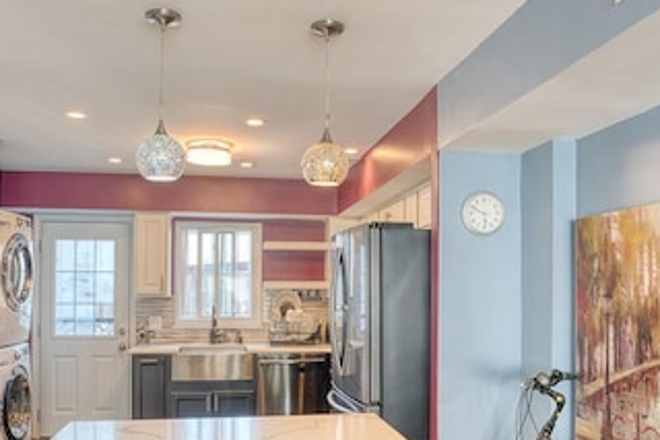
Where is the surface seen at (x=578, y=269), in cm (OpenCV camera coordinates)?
(112, 23, 284)

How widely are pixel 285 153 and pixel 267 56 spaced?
79.1 inches

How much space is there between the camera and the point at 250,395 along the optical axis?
530cm

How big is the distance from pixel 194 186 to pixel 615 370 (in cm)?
416

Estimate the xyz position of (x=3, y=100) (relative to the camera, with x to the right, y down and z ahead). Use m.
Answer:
(-1.81, -0.65, 3.65)

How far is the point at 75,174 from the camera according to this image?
5.75 m

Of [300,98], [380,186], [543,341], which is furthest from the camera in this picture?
[380,186]

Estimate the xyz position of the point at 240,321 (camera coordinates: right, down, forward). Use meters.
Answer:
(-0.86, 0.98, 6.01)

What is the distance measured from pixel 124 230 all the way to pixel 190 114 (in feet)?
8.44

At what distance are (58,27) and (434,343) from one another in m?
2.21

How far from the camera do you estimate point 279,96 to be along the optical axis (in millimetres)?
3532

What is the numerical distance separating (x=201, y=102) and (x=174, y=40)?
2.86 feet

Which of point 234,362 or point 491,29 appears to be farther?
point 234,362

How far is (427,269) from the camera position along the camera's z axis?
10.9 ft

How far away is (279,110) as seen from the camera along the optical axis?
150 inches

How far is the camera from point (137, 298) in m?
5.90

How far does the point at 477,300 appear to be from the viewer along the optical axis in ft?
10.5

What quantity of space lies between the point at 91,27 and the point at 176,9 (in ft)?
1.38

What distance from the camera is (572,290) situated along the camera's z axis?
289cm

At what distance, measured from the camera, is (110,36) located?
275cm

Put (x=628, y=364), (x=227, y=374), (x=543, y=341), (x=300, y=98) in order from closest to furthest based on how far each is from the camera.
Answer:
(x=628, y=364), (x=543, y=341), (x=300, y=98), (x=227, y=374)

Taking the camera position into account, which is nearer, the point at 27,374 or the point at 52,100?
the point at 52,100

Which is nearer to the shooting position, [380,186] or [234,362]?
[380,186]
